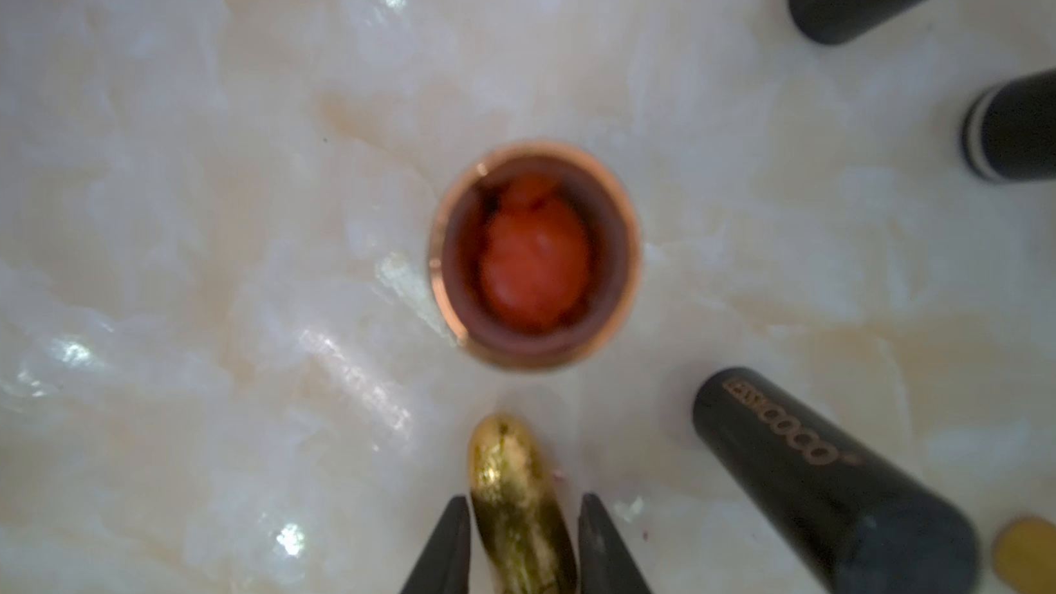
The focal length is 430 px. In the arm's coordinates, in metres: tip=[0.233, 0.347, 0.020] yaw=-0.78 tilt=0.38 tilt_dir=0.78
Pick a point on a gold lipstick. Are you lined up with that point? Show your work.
Gold lipstick: at (525, 531)
Spot straight below the gripper: (525, 526)
Gap right in the image ≈ -0.001 m
Gap up in the image ≈ 0.005 m
Image right, in the arm's axes = (cos(yaw), sin(yaw)) = (cos(-0.78), sin(-0.78)) = (0.711, -0.703)
Image up, in the arm's axes = (-sin(yaw), cos(yaw)) = (0.703, 0.711)
Move = gap right · image right + gap up · image up = -0.001 · (0.711, -0.703) + 0.005 · (0.703, 0.711) = (0.003, 0.004) m
Goal = tip + move = (0.233, 0.347) + (0.003, 0.004) = (0.236, 0.351) m
Distance to move = √(0.003² + 0.004²) = 0.005 m
Lined up (within 0.02 m)? 0.005 < 0.02, so yes
